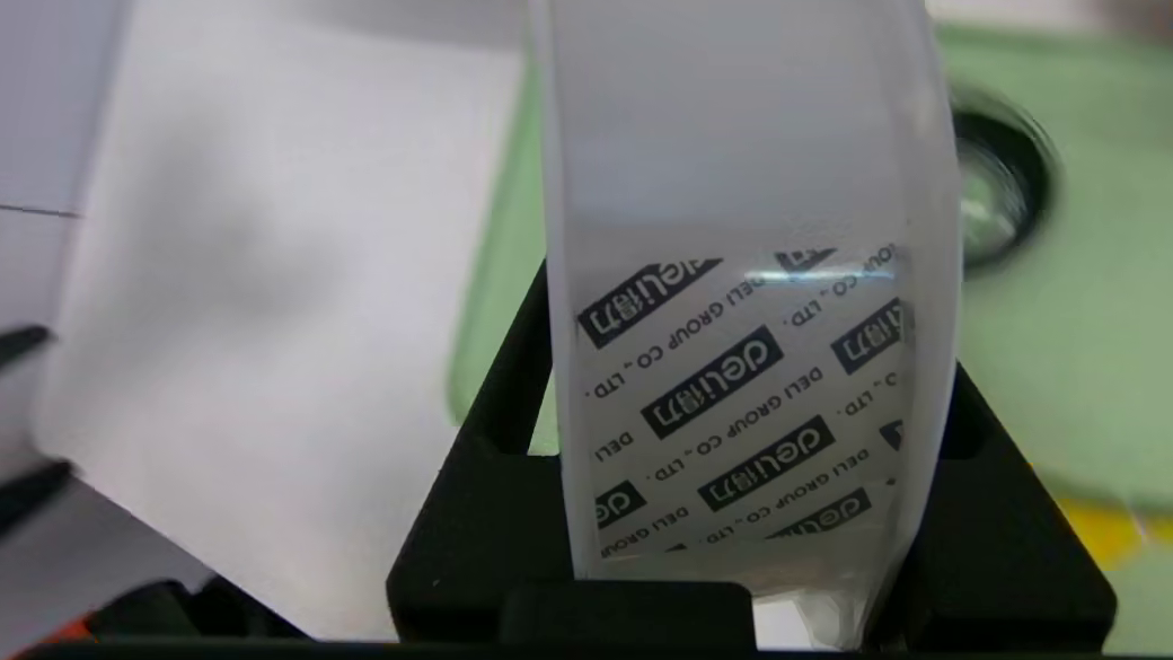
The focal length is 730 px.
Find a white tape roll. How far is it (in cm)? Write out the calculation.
Pixel: (753, 236)
Opposite edges: (548, 252), (959, 221)
Size in the image = √((959 - 548)² + (252 - 221)²) = 412 px
True size ≈ 3.7 cm
Depth = focal length · true size / size in the image = 730 · 3.7 / 412 = 6.6 cm
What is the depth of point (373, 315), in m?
0.473
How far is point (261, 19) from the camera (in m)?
0.544
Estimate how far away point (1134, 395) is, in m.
0.297
